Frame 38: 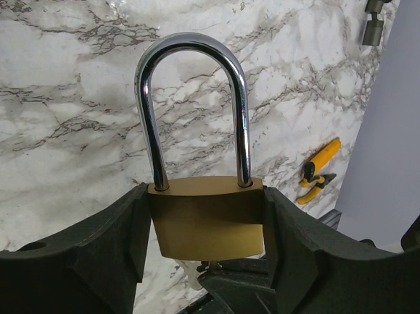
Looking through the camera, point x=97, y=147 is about 0.246 m away.
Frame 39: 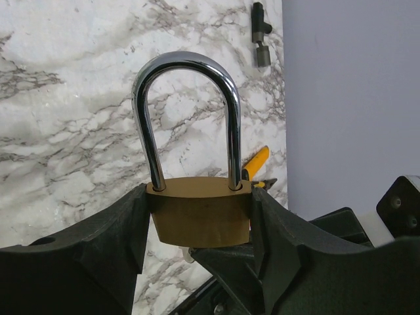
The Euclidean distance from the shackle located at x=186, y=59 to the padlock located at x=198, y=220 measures 0.079 m.
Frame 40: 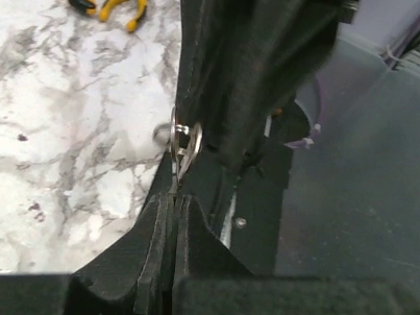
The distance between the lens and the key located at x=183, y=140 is 0.159 m.
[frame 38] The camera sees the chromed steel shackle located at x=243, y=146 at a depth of 0.132 m.
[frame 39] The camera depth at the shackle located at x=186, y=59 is 0.102 m.
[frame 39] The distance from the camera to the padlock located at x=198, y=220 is 0.135 m.
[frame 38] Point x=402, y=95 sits 0.606 m from the camera.
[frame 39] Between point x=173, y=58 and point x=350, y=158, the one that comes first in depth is point x=173, y=58.
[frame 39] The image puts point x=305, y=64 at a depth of 0.668 m.
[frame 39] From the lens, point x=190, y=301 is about 0.470 m away.
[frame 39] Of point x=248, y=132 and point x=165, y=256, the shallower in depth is point x=165, y=256.
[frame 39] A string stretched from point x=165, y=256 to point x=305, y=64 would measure 0.576 m.
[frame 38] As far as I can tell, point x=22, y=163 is 0.212 m from the camera.
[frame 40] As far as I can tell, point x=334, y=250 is 0.478 m from the camera.
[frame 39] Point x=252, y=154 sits 0.594 m from the camera.
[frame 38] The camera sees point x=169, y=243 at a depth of 0.152 m.
